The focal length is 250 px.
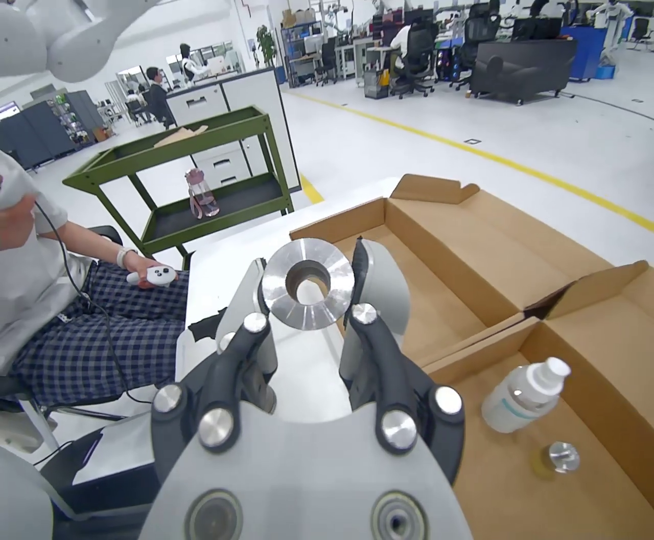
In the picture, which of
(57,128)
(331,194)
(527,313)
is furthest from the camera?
(57,128)

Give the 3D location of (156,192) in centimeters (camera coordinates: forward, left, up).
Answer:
(262.5, 174.3, 74.1)

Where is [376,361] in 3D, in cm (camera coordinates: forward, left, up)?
(7.4, -1.8, -3.1)

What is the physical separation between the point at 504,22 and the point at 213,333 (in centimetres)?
502.4

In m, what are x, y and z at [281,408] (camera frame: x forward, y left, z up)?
(0.319, 0.047, -0.196)

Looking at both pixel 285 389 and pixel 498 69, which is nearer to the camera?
pixel 285 389

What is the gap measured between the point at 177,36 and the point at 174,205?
6.060m

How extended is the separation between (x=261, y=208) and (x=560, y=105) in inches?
153.64

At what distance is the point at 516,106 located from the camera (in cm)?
276.5

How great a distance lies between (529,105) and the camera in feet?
9.005

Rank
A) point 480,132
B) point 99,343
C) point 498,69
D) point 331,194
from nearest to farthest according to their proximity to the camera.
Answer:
point 99,343 < point 331,194 < point 480,132 < point 498,69

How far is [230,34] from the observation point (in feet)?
16.503

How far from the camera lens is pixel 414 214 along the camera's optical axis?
0.442 m

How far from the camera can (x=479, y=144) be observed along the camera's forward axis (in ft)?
7.019

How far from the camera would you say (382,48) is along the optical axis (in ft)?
11.796

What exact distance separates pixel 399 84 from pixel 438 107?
3.490ft

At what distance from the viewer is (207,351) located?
1.131 feet

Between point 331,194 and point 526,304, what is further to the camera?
point 331,194

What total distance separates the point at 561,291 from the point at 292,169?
1946mm

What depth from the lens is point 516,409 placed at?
19.6 centimetres

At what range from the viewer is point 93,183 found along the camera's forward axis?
773 mm

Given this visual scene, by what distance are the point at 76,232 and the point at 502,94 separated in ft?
14.440

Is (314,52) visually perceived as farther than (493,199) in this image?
Yes
